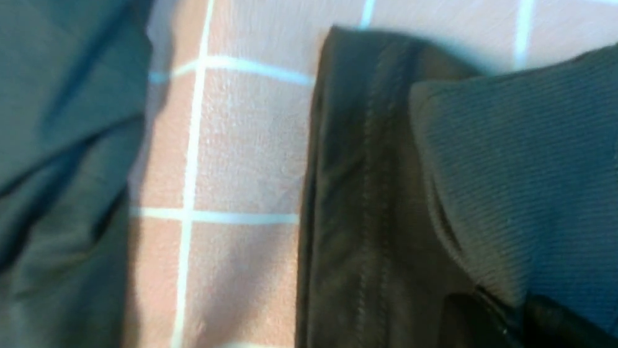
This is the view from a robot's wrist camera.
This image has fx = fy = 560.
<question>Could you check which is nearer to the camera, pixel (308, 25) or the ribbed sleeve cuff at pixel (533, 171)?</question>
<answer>ribbed sleeve cuff at pixel (533, 171)</answer>
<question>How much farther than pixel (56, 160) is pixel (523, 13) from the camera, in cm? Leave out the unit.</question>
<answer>2.6</answer>
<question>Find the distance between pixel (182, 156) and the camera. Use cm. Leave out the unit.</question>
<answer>15.6</answer>
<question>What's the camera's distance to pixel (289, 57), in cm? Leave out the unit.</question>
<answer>16.4</answer>
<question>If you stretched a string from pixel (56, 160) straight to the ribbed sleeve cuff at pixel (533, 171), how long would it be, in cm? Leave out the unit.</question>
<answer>12.4</answer>
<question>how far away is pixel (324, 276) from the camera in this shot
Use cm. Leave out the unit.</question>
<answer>15.3</answer>
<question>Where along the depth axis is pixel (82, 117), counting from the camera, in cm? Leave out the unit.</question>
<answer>15.1</answer>
